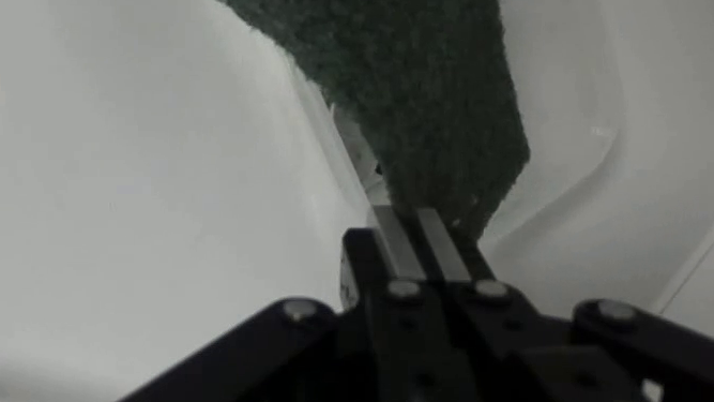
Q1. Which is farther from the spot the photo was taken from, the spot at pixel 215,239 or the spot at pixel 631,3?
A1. The spot at pixel 631,3, it's more distant.

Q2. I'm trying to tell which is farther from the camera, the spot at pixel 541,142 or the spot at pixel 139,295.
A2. The spot at pixel 541,142 is the more distant one.

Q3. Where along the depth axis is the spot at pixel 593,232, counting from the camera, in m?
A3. Somewhere near 0.427 m.

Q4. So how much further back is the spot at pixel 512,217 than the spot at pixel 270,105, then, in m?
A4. 0.098 m behind.

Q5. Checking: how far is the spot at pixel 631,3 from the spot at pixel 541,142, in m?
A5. About 0.079 m.

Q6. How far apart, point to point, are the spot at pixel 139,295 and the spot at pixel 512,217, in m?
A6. I get 0.188 m.

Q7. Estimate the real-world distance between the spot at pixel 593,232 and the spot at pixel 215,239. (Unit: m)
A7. About 0.219 m, straight-line.

